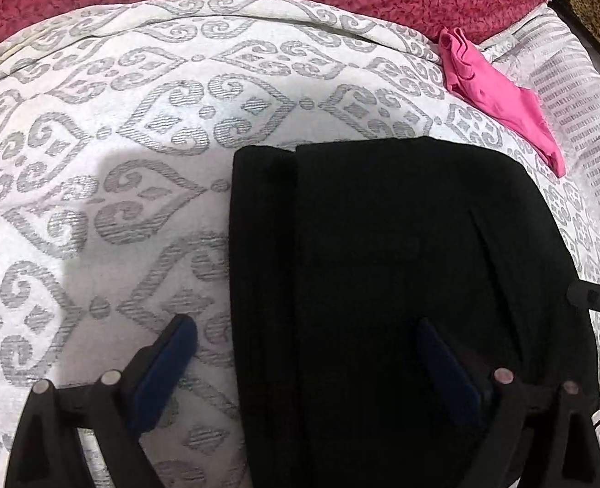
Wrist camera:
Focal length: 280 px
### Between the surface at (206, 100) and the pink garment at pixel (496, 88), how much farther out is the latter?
around 6.8 inches

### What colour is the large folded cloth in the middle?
The large folded cloth is black.

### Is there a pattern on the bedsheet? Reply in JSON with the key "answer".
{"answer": "yes"}

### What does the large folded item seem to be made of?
It seems to be made of fabric.

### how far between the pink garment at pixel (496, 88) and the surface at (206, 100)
around 18.3 inches

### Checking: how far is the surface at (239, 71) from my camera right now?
around 7.7 inches

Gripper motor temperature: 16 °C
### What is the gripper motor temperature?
The gripper motor temperature is 16 °C.

